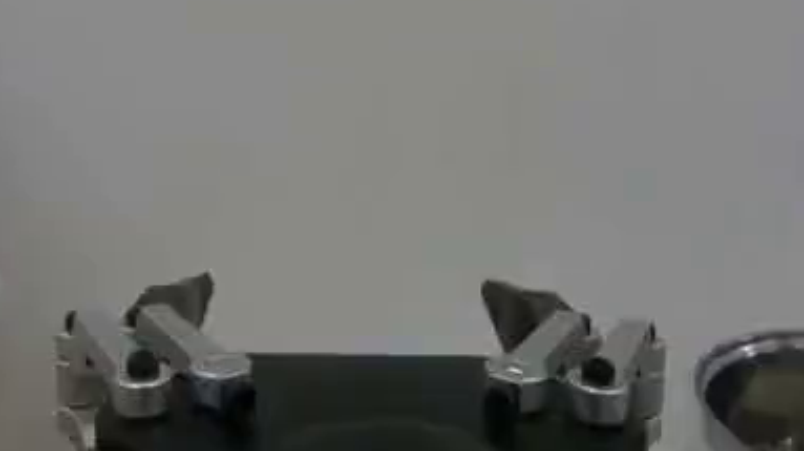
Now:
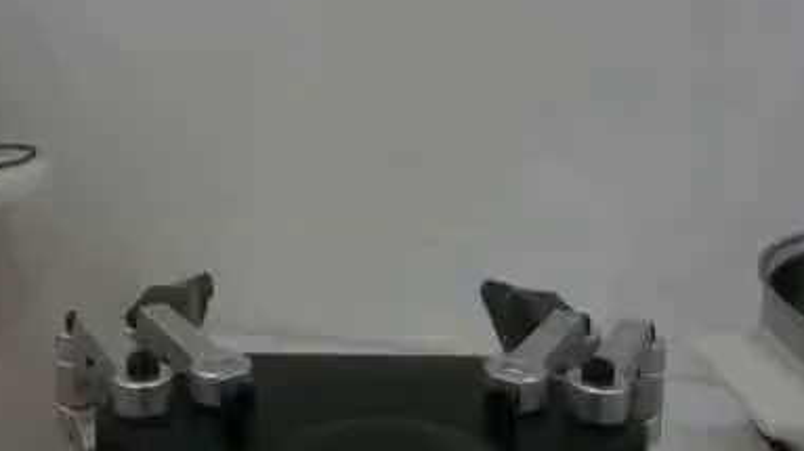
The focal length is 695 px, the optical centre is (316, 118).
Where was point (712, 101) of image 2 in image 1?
[650, 203]
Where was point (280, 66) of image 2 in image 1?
[235, 174]
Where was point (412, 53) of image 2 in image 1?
[364, 161]
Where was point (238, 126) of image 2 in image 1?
[194, 235]
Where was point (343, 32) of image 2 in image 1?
[296, 141]
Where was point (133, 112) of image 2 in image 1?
[89, 221]
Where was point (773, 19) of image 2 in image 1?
[699, 125]
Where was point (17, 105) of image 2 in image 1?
out of view
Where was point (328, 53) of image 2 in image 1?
[282, 161]
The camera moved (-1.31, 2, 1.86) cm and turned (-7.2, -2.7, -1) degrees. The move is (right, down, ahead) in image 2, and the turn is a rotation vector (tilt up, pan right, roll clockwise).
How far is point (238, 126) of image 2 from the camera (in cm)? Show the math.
Match in image 1: (194, 235)
Lens distortion: small
Without the rotation = (194, 235) rotated by (7.2, 2.7, 1) degrees = (228, 144)
Shift in y = 144 - 126 = 18 px
Pixels from centre = 144 - 118 = 26 px
Depth = (focal length * move down - pixels from centre * move ahead) / shift = (695 * 2 - 26 * 1.86) / 18 = (1390 - 48.36) / 18 = 1341.64 / 18 = 74.5 cm
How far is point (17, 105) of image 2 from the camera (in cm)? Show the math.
Match in image 1: out of view, so can't triangulate
Depth by eye ≈ 80.2 cm
